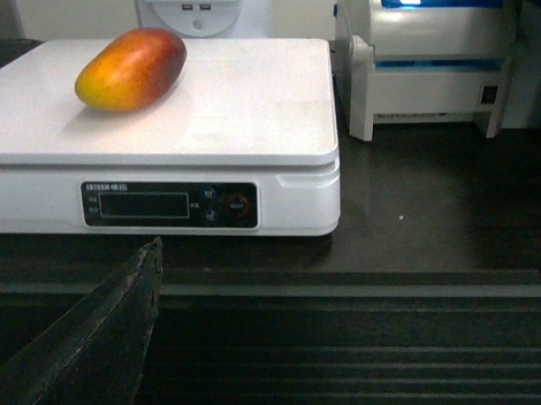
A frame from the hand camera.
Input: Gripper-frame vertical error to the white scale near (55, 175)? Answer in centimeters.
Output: 11.8 centimetres down
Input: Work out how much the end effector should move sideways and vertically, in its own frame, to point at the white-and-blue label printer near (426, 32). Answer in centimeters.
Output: 10.8 centimetres to the right, 6.0 centimetres down
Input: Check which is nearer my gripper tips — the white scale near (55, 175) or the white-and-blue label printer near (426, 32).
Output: the white scale
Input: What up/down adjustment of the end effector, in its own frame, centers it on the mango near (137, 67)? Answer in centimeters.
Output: 5.7 centimetres down
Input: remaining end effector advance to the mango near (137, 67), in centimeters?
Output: 27.6 centimetres
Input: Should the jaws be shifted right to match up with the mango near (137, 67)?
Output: no
